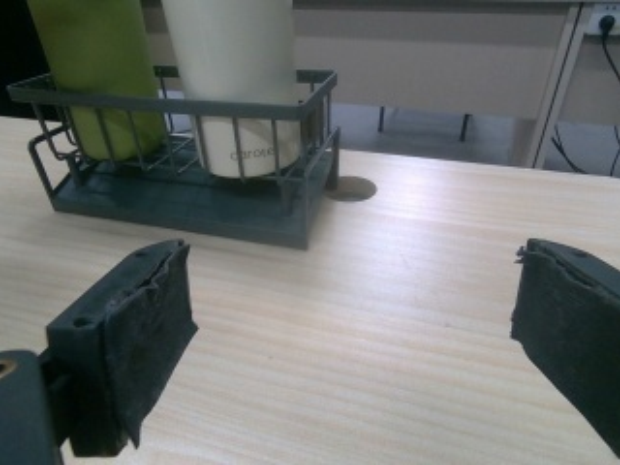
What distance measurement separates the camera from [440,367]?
216 millimetres

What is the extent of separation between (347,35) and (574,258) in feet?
4.962

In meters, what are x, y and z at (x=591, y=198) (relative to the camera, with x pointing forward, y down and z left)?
(0.353, -0.029, -0.239)

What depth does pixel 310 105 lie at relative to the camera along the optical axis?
0.862 ft

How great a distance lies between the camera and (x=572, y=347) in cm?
8.0

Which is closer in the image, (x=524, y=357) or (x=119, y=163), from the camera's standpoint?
(x=524, y=357)

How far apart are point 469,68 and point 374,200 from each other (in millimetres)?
1219

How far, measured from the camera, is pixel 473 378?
0.688ft

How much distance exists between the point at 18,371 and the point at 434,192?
0.348m

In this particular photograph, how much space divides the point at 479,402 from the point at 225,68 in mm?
230

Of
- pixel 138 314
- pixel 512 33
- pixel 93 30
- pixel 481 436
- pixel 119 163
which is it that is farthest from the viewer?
pixel 512 33

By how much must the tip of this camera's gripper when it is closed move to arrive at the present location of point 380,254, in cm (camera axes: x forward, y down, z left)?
(18.3, 0.9, -4.0)

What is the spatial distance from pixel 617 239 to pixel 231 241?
0.927 ft

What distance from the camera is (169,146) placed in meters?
0.319

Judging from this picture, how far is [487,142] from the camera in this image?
6.655 feet

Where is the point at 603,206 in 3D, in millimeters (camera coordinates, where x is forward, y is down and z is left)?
(341, -21, -240)

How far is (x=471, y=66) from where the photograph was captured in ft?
4.466

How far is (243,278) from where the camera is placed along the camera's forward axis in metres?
0.279

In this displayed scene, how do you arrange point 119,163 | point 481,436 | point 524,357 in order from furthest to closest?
1. point 119,163
2. point 524,357
3. point 481,436

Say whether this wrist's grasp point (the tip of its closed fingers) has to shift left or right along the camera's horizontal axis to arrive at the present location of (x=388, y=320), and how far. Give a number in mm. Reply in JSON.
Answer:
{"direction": "right", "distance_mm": 36}

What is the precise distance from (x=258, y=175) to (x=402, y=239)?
4.50 inches

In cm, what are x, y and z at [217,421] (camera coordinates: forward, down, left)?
(19.5, 8.8, 4.3)

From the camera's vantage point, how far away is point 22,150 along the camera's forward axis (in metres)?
0.478

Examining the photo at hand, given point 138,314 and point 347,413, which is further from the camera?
point 347,413

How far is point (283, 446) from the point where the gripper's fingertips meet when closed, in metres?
0.115

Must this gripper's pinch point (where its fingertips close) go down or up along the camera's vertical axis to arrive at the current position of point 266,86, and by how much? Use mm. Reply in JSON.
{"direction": "up", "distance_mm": 98}

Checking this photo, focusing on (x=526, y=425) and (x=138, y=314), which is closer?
(x=138, y=314)
